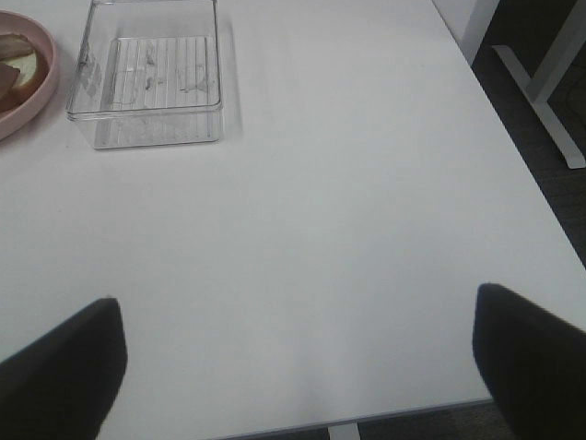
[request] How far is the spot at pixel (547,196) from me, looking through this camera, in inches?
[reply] 50.2 inches.
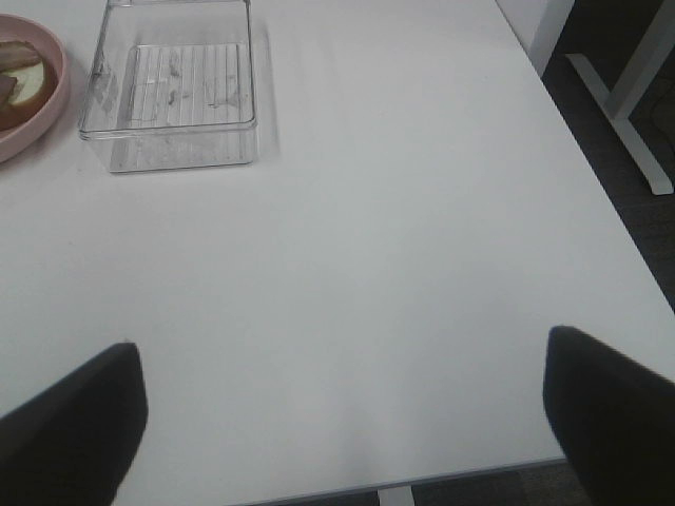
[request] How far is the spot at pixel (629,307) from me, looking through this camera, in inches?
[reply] 15.0 inches.
